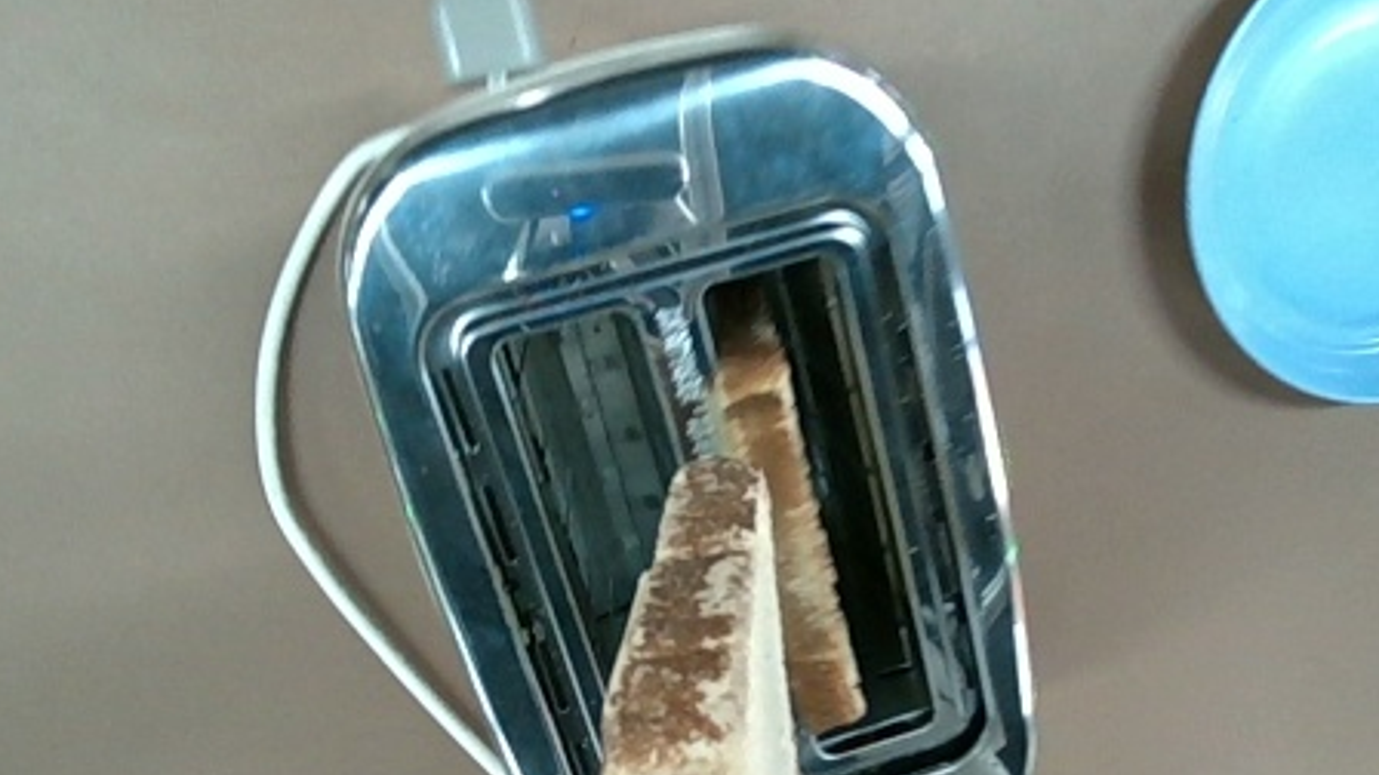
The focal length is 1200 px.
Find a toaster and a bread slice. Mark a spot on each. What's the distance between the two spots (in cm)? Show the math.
Toaster: pixel (543, 241), depth ≈ 28.3 cm
Bread slice: pixel (755, 395), depth ≈ 29.2 cm
Offset across the image ≈ 6.2 cm
Depth offset = 29.2 − 28.3 = 0.9 cm
Distance = √(offset across the image² + depth offset²) = √(6.2² + 0.9²) = 6.3 cm
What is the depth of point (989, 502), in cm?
32.6
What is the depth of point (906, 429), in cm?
31.5
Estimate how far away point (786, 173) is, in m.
0.286
